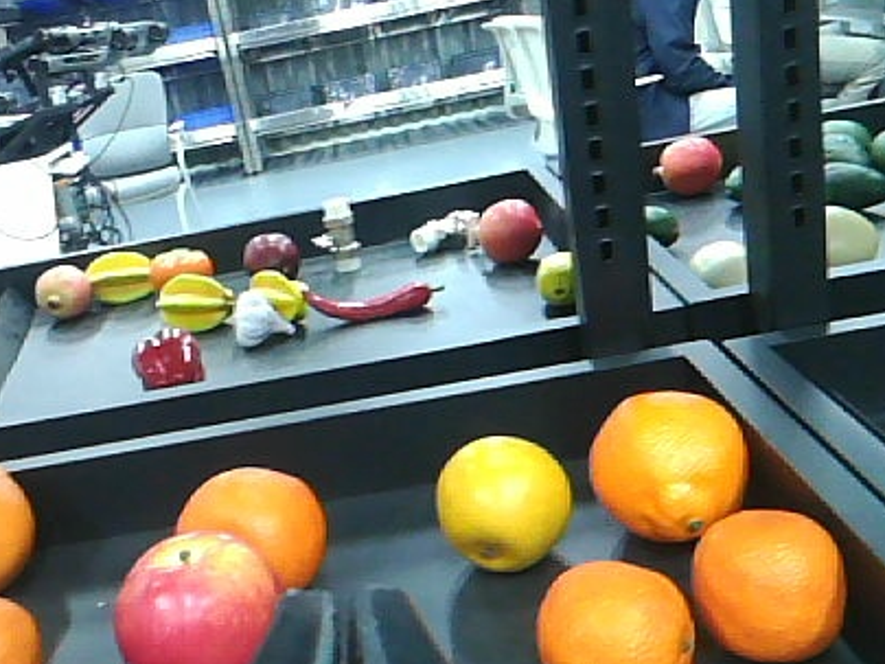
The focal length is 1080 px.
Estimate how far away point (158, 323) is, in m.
1.41
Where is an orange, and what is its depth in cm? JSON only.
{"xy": [769, 570], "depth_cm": 52.9}
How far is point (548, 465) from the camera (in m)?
0.67
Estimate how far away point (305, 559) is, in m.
0.68
